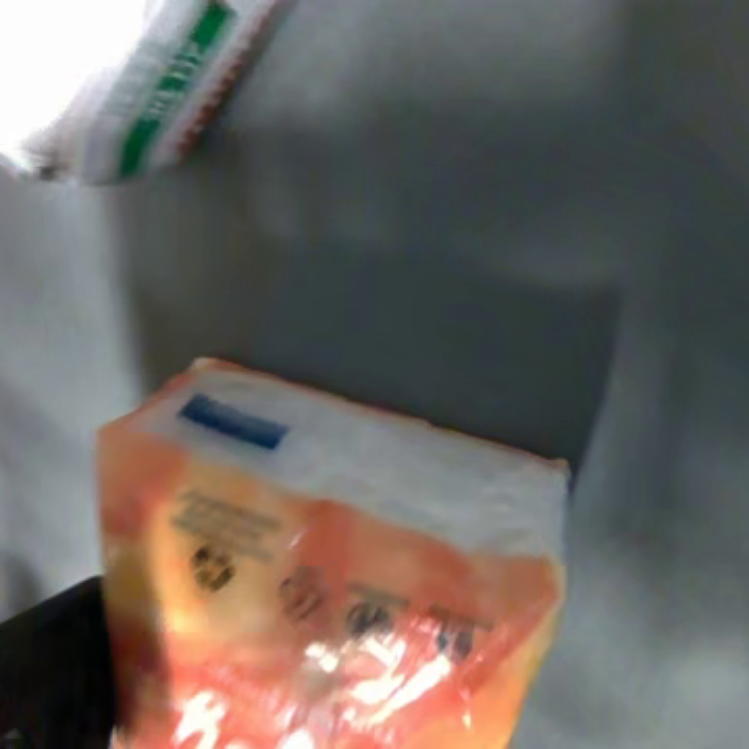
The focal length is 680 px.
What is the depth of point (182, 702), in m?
0.075
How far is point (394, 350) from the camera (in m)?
0.088
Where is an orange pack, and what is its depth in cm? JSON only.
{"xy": [338, 579], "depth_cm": 6.9}
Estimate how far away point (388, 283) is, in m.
0.084
